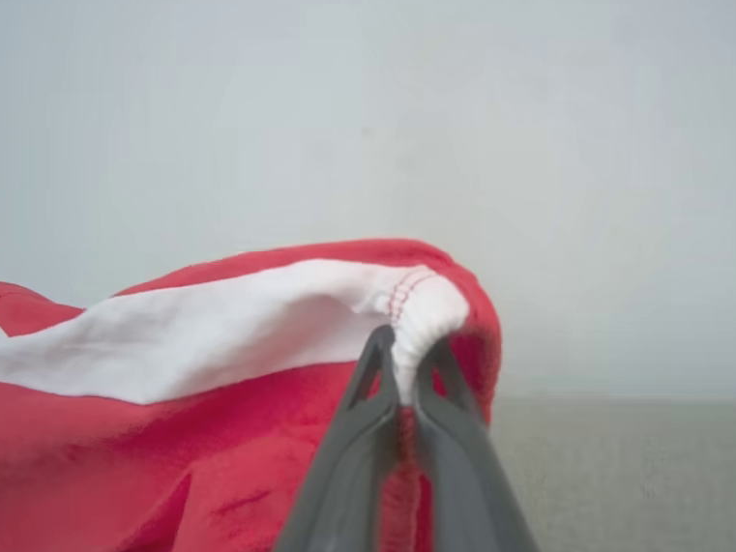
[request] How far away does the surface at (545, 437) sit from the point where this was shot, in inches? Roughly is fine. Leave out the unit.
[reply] 10
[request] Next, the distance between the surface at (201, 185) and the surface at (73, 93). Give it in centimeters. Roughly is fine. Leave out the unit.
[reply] 22
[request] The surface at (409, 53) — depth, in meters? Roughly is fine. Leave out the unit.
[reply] 0.47
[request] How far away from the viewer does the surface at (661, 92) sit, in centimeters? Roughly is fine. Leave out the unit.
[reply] 39
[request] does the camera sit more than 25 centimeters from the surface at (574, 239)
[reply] Yes
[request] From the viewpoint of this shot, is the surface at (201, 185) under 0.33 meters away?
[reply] No
